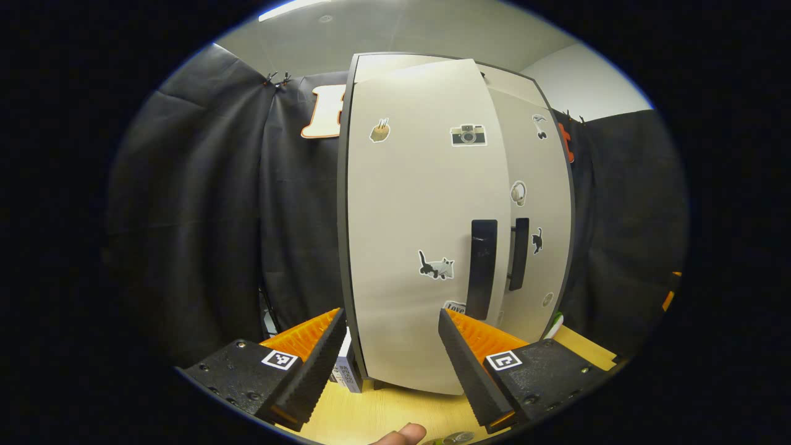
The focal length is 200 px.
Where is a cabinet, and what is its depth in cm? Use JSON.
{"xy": [455, 216], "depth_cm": 25.4}
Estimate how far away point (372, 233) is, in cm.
29.2
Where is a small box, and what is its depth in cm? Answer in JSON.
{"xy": [347, 369], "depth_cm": 36.2}
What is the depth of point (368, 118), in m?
0.282
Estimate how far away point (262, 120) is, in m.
0.526
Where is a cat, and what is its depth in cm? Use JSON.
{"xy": [435, 266], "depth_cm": 26.8}
